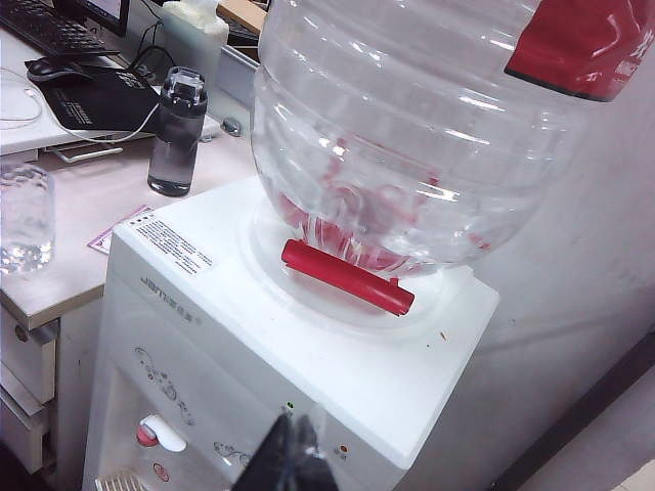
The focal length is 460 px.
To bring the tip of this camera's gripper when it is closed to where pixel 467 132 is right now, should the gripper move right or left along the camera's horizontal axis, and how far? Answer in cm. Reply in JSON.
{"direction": "right", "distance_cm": 8.5}

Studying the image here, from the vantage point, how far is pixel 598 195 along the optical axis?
0.46 m

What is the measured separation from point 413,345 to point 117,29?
2.731 ft

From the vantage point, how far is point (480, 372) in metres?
0.60

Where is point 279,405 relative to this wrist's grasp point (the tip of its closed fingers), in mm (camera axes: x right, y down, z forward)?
(-31, 83, 250)

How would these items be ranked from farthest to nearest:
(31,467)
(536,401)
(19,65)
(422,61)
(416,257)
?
(19,65)
(31,467)
(536,401)
(416,257)
(422,61)

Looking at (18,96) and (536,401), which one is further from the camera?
(18,96)

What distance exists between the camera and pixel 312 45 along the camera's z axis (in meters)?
0.28

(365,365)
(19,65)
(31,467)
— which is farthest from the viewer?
(19,65)

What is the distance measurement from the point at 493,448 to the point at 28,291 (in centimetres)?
61.9

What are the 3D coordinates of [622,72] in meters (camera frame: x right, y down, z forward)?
(0.164, -0.098, 0.265)

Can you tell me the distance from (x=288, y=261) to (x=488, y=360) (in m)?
0.35

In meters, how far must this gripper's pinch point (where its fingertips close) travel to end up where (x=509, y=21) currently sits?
0.22

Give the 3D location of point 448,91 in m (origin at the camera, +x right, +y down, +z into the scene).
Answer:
(0.062, -0.083, 0.253)

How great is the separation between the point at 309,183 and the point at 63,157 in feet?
1.96

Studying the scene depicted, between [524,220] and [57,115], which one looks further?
[57,115]

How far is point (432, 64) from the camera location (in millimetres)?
248

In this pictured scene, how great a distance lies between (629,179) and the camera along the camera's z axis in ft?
1.46

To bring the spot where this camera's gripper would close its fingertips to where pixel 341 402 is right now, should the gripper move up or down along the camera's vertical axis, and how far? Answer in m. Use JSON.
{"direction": "down", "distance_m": 0.074}

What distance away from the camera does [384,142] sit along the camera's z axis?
278mm

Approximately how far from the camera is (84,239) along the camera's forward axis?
2.127 ft

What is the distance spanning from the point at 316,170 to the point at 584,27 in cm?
16.6

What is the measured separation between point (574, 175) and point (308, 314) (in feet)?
1.00

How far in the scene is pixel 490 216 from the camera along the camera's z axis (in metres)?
0.31

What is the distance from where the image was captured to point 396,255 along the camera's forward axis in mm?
330

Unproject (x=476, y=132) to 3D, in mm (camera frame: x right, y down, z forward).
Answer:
(81, -63, 264)

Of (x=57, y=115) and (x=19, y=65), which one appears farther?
(x=19, y=65)
